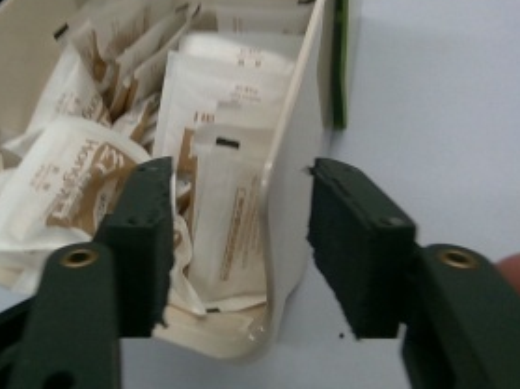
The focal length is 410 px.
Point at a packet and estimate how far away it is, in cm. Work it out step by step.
Position in the image: (58, 196)
Opposite edges: (9, 267), (107, 128)
Apparent size = sqrt((107 - 9)^2 + (267 - 128)^2) = 170 px
Real size ≈ 6.2 cm
Distance from the camera = focal length * real size / apparent size = 410 * 6.2 / 170 = 15.0 cm
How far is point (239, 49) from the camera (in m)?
0.182
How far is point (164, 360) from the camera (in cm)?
17.6
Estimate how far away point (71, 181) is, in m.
0.147
